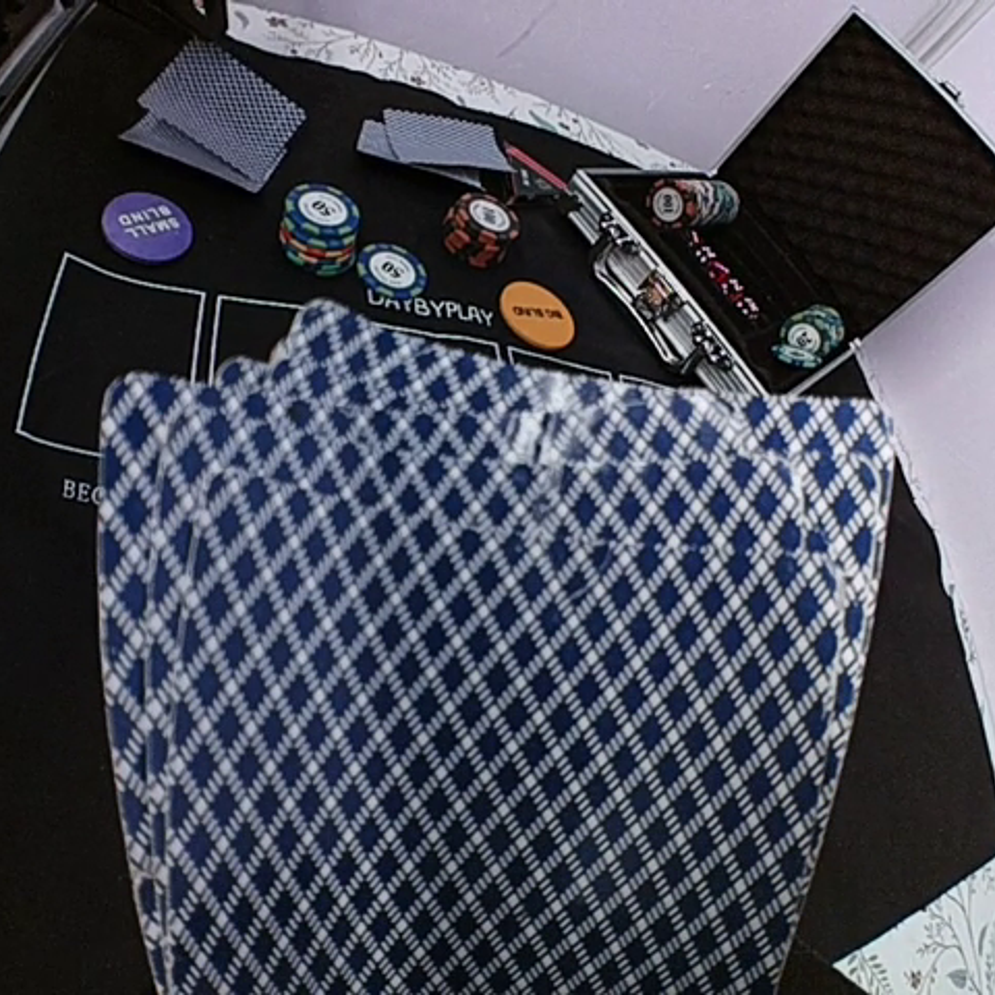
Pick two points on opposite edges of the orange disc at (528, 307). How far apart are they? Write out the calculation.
Real size ≈ 4.8 cm
Endpoints: (507, 286), (565, 345)
Size in pixels = √((565 − 507)² + (345 − 286)²) = 83 px
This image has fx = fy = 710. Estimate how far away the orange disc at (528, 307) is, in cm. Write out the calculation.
Depth = focal length × real size ÷ size in pixels = 710 × 4.8 ÷ 83 = 41.1 cm
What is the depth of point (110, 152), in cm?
30.4
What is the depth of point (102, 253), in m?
0.279
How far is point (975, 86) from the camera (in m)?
0.497
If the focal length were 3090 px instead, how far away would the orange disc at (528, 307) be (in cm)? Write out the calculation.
Depth = focal length × real size ÷ size in pixels = 3090 × 4.8 ÷ 83 = 178.7 cm
